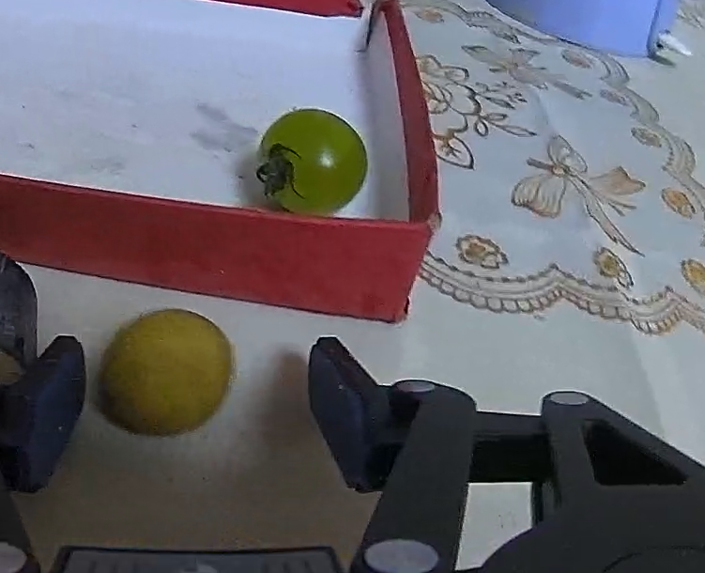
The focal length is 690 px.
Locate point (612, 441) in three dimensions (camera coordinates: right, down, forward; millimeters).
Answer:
(35, 21, 89)

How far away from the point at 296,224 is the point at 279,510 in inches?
2.66

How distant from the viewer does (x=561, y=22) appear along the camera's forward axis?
1.421 ft

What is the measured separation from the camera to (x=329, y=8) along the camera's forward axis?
316mm

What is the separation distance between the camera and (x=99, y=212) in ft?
0.54

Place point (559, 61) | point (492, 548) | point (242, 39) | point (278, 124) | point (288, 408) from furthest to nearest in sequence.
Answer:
point (559, 61) → point (242, 39) → point (278, 124) → point (288, 408) → point (492, 548)

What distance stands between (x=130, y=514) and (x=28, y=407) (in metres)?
0.06

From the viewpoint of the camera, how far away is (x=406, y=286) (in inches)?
7.41

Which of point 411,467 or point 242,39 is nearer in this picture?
point 411,467

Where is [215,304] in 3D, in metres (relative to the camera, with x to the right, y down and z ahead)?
(-0.037, 0.005, 0.189)

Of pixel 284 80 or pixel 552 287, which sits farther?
pixel 284 80

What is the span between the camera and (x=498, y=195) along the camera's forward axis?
263 millimetres

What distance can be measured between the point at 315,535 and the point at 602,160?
0.744 feet

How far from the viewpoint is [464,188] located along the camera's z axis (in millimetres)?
263

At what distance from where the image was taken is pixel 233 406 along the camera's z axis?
6.52 inches

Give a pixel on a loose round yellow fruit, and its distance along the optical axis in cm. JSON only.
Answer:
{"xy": [168, 373], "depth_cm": 14.5}

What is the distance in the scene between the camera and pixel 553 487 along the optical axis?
0.08m

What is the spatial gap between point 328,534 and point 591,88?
31.2 centimetres
